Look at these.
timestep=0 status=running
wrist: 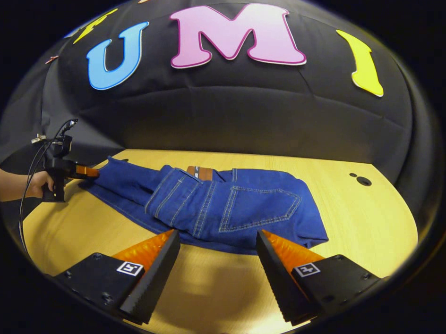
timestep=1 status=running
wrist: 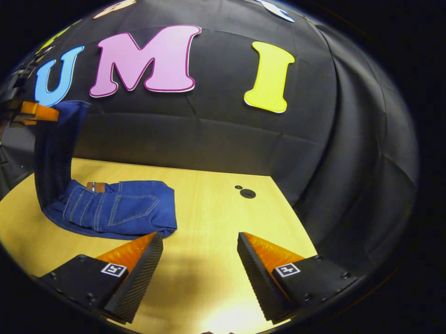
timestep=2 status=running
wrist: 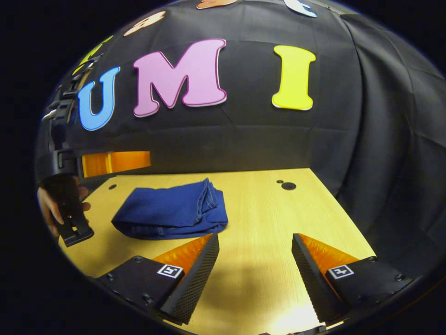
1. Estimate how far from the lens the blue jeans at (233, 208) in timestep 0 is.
253 mm.
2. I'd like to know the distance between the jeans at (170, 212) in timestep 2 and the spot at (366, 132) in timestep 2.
788 mm.
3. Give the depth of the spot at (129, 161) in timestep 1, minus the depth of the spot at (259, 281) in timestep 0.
387 mm.
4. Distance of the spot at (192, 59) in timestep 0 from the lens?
322 mm.
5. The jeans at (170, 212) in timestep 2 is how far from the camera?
412 mm.
